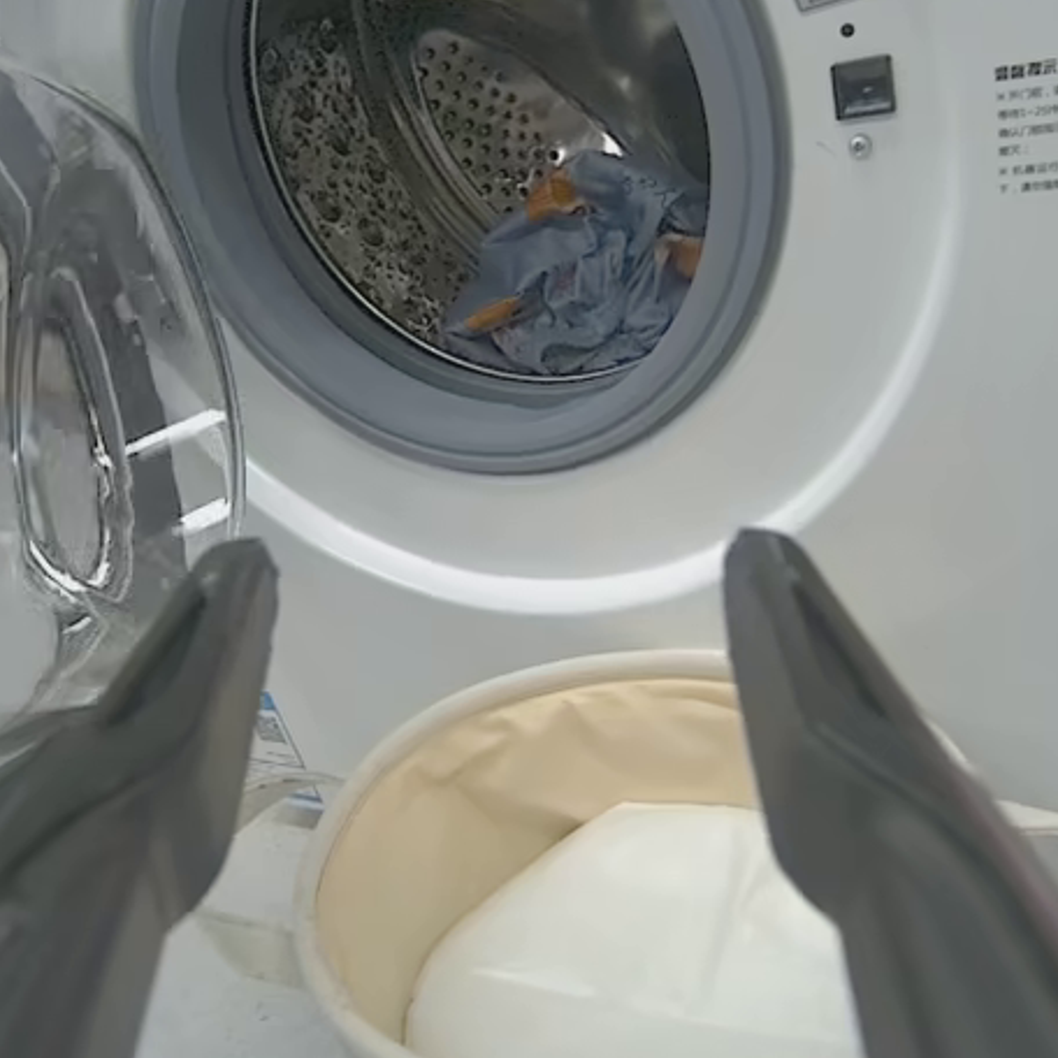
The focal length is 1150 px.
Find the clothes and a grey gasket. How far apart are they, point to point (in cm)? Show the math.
Clothes: pixel (590, 274), depth: about 65.2 cm
Grey gasket: pixel (750, 179), depth: about 47.0 cm
Difference across the image: about 5.5 cm
Depth difference = 65.2 - 47.0 = 18.2 cm
Straight-line distance = sqrt(difference across the image^2 + depth difference^2) = sqrt(5.5^2 + 18.2^2) = 19.0 cm
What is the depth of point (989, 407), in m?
0.456
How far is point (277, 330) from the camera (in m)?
0.637
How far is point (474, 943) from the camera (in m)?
0.570
